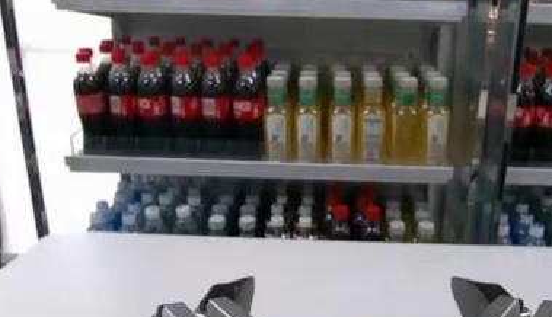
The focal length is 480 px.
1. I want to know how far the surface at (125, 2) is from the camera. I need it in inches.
The depth is 41.8 inches.
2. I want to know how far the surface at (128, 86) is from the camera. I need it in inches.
The depth is 43.8 inches.
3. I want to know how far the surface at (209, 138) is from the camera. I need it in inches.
The depth is 44.8 inches.
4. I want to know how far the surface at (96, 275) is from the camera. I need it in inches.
The depth is 20.5 inches.
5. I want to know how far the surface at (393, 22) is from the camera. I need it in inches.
The depth is 51.6 inches.
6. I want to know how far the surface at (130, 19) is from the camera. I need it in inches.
The depth is 55.4 inches.
